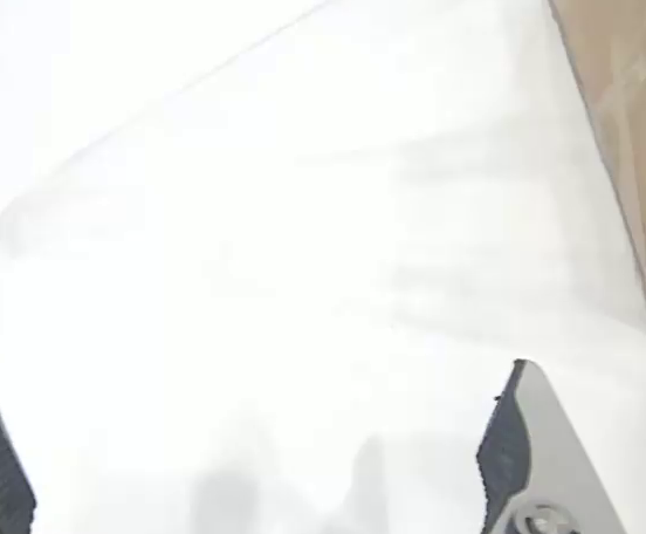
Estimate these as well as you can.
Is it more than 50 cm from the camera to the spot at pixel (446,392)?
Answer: no
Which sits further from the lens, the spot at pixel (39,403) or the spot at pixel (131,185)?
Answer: the spot at pixel (131,185)
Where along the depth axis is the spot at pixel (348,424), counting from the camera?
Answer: 22.3 cm
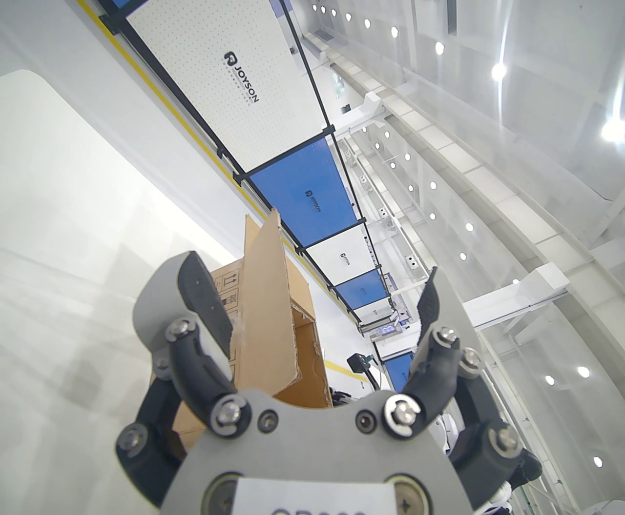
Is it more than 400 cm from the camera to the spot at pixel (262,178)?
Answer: no
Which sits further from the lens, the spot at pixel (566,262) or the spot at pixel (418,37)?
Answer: the spot at pixel (418,37)
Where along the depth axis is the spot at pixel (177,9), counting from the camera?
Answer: 145.4 cm
